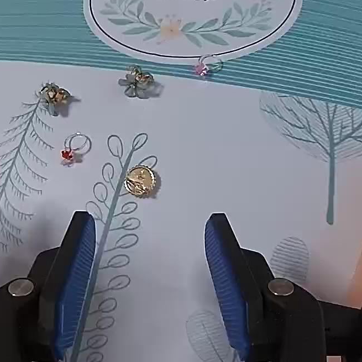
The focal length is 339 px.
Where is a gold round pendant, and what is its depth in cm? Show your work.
Location: (141, 181)
Endpoints: (126, 173), (157, 189)
Span in the image = √((157 − 126)² + (189 − 173)²) = 35 px
Actual span ≈ 2.1 cm
Distance = focal length × actual span ÷ span in the image = 339 × 2.1 ÷ 35 = 20.3 cm
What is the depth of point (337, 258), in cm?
16.2
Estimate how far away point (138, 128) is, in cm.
22.3
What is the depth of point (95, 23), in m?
0.278
